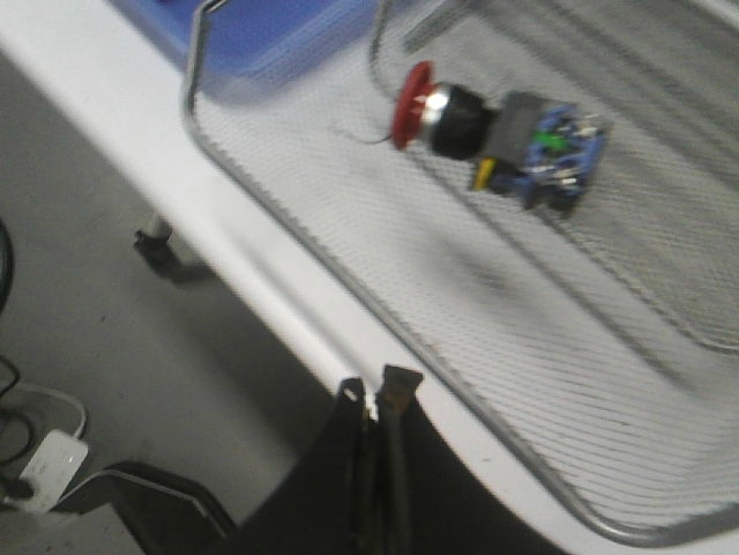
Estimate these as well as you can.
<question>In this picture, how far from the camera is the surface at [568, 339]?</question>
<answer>11.7 inches</answer>
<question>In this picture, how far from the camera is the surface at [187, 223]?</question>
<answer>12.9 inches</answer>
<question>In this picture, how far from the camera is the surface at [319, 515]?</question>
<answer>2.7 inches</answer>
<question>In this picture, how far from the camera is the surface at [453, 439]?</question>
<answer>10.9 inches</answer>
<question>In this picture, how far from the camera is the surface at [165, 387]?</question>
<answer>40.5 inches</answer>
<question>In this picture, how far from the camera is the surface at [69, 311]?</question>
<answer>43.0 inches</answer>
